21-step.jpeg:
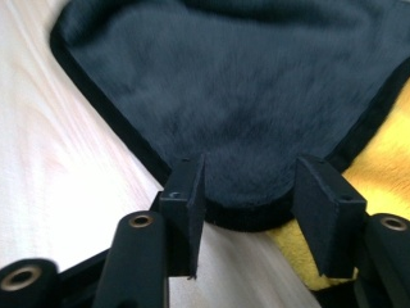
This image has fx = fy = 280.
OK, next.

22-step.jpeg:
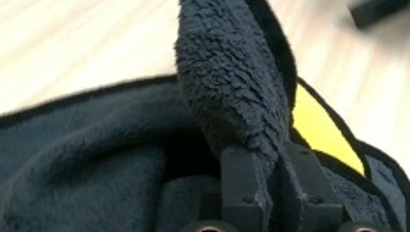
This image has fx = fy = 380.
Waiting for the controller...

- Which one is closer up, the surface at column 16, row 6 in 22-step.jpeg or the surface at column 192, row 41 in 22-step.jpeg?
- the surface at column 192, row 41 in 22-step.jpeg
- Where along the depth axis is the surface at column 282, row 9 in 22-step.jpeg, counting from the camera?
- approximately 30.4 centimeters
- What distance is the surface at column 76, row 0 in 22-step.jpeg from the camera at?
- approximately 26.3 centimeters
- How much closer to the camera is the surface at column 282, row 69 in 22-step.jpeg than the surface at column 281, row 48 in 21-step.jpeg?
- 6.0 centimeters
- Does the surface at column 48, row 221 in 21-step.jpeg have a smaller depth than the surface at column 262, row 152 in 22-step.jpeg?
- nope
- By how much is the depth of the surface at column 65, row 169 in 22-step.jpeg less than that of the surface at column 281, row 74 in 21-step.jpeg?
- 2.9 centimeters
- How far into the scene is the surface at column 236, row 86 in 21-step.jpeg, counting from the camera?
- approximately 16.7 centimeters
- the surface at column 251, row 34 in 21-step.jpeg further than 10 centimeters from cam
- yep
